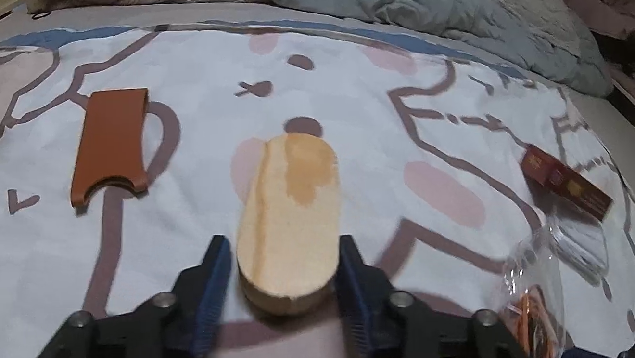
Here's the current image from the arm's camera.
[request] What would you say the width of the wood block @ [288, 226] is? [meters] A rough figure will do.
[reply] 0.04
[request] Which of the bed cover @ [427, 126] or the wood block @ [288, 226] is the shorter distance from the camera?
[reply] wood block
